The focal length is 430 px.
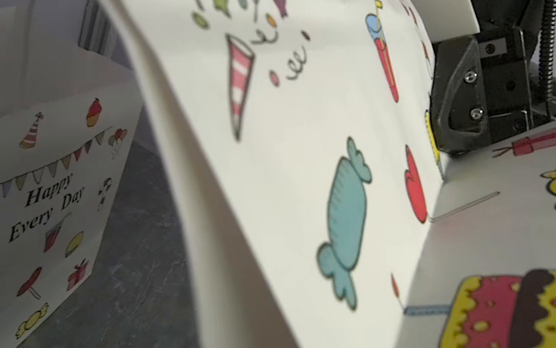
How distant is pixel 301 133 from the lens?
0.09 meters

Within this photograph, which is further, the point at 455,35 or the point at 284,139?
the point at 455,35

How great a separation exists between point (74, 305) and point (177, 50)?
0.57m

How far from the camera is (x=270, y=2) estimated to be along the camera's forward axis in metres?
0.09

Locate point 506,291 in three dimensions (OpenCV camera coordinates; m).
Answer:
(0.055, 0.027, 0.095)

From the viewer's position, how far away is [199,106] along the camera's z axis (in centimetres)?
6.7

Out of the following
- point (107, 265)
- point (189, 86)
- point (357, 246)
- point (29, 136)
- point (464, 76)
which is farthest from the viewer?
point (107, 265)

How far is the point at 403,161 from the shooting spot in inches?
5.30

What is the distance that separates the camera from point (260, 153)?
0.241 ft

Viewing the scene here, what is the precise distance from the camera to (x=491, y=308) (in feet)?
0.30

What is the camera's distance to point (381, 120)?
126mm

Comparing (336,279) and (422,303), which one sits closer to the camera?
(336,279)

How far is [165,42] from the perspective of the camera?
0.07 m

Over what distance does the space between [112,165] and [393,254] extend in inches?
18.08

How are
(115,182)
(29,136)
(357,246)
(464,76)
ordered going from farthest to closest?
(115,182)
(29,136)
(464,76)
(357,246)

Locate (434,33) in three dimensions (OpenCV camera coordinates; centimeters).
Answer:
(8.9, -7.4, 23.1)

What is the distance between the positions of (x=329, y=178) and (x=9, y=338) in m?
0.51

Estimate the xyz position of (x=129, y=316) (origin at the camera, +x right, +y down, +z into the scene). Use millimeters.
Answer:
(-174, 164, 586)

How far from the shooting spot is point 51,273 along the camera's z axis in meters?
0.52

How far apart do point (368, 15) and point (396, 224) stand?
2.76 inches

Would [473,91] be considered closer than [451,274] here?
No

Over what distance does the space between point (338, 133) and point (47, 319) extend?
1.789 feet

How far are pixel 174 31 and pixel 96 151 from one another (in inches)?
17.44
